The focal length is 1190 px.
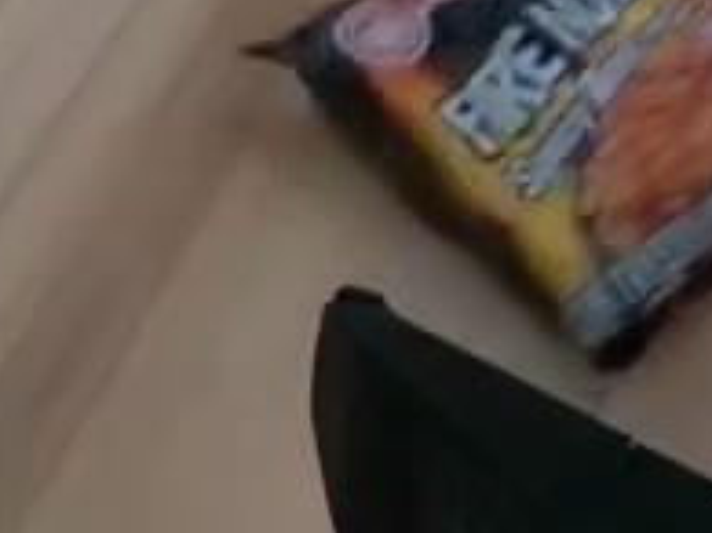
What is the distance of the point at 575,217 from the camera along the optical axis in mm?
285

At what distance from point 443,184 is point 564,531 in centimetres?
22.7

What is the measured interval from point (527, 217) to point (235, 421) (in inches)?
3.18

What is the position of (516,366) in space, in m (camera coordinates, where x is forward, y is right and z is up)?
(0.299, 0.035, -0.023)

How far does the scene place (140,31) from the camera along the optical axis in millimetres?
343

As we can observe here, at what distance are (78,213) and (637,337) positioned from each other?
13.5cm

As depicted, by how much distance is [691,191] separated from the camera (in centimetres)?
29.3

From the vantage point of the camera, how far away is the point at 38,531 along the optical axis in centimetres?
25.6

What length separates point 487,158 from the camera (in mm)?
290

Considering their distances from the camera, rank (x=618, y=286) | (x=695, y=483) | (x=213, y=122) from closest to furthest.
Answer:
(x=695, y=483) → (x=618, y=286) → (x=213, y=122)

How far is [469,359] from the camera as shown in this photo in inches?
3.82

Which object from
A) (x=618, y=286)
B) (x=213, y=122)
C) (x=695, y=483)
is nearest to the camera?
(x=695, y=483)

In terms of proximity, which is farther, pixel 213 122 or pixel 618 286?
pixel 213 122

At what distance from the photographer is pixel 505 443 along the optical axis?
8.1cm

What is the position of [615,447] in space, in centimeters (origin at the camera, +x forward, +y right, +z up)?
(8.3, 1.5, -1.1)

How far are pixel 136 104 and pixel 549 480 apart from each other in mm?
267

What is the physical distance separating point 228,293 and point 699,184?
110 mm

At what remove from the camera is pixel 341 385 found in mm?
103

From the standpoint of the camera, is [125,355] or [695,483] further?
[125,355]

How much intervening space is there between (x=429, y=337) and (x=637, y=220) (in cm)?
19.4

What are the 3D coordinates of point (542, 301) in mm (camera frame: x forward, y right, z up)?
(295, 40, -7)

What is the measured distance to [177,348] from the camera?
286 mm
